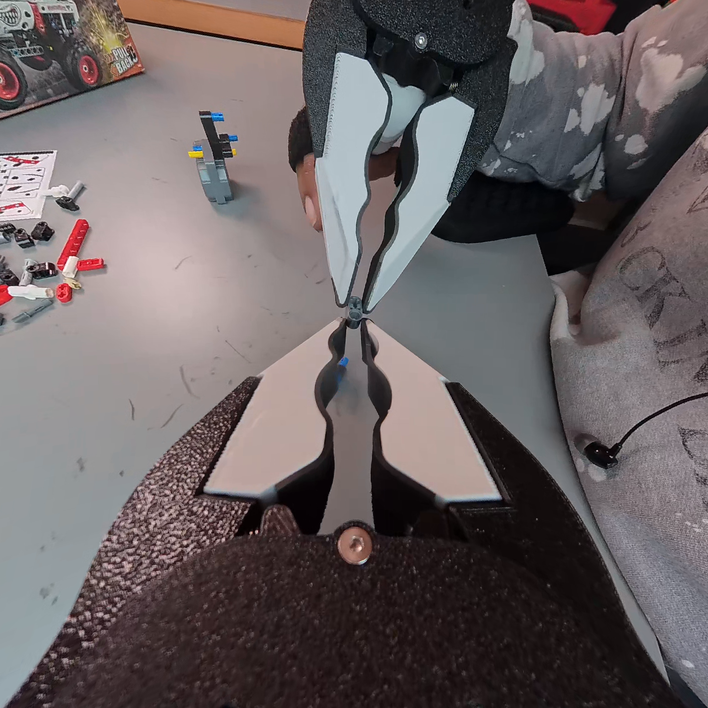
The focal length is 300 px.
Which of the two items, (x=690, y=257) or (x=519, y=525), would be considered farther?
(x=690, y=257)

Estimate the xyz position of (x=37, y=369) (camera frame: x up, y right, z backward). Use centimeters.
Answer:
(-1.0, -20.2, -18.9)

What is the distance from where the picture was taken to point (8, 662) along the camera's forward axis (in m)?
0.126

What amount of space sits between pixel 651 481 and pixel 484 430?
14.4 centimetres

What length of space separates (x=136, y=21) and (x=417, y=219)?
69.8 cm

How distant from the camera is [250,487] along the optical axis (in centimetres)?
6.5

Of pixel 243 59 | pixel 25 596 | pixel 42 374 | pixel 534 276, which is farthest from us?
pixel 243 59

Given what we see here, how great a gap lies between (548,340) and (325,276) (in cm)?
19.0

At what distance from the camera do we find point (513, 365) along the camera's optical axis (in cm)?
22.5

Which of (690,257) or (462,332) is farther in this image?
(462,332)

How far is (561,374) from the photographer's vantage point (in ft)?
0.657

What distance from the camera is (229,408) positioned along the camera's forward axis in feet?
0.279

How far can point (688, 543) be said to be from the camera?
13.8 cm

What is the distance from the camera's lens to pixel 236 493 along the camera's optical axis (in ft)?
0.209

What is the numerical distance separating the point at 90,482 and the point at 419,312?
9.30 inches

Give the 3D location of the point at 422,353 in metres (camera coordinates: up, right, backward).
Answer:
(0.000, 0.051, -0.223)

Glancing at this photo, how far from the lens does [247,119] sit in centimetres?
36.6
